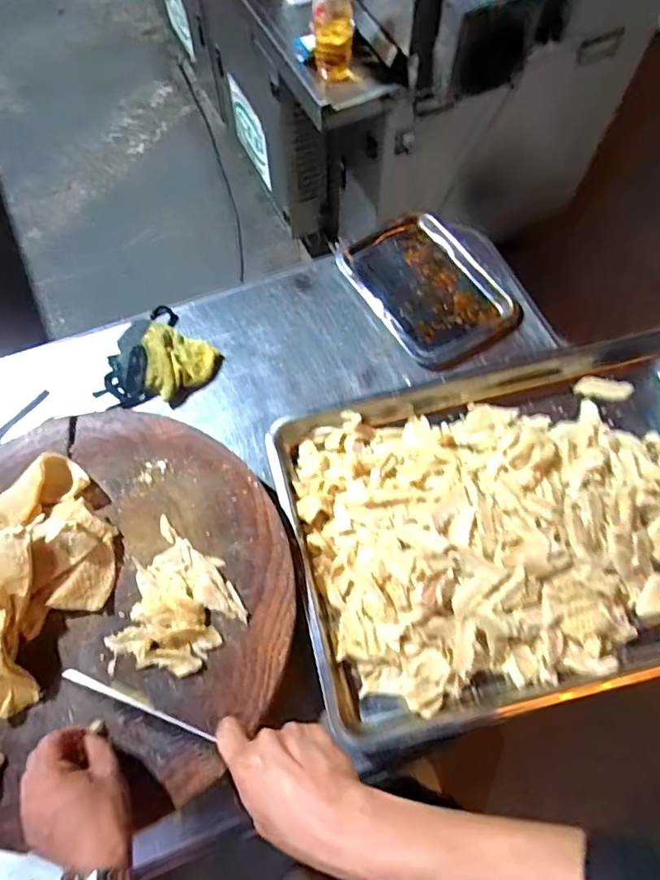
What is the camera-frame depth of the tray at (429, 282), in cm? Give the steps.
Edge pixels: (377, 231), (482, 351)
True size parallel to the image plane ≈ 24.5 cm
Size in pixels = √((482 - 377)² + (351 - 231)²) = 159 px
Focal length ≈ 540 px
Distance from the camera = focal length × true size / size in pixels = 540 × 24.5 / 159 = 83.2 cm
